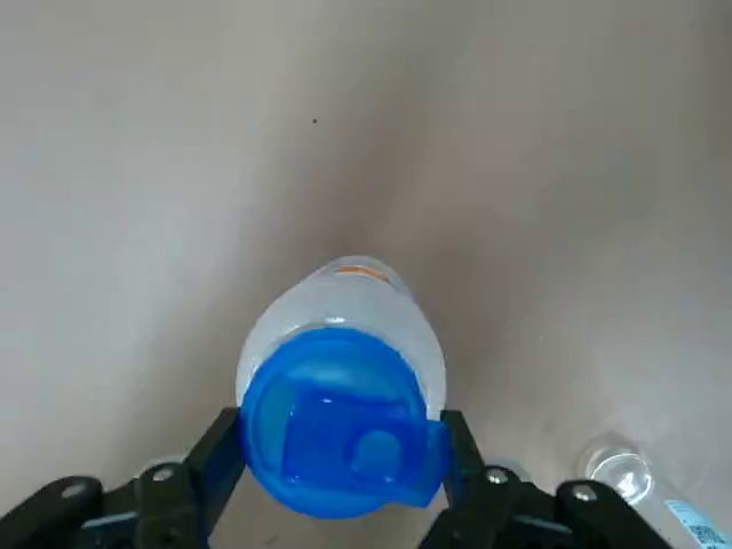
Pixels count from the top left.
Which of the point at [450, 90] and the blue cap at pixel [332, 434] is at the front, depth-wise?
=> the blue cap at pixel [332, 434]
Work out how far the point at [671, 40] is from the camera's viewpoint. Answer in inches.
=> It's roughly 13 in from the lens.
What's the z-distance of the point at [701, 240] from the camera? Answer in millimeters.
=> 365 mm or so.
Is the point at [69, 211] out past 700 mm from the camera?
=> no
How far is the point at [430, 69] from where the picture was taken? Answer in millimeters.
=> Somewhere near 354 mm.
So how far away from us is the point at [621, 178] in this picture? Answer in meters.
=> 0.36 m, roughly.
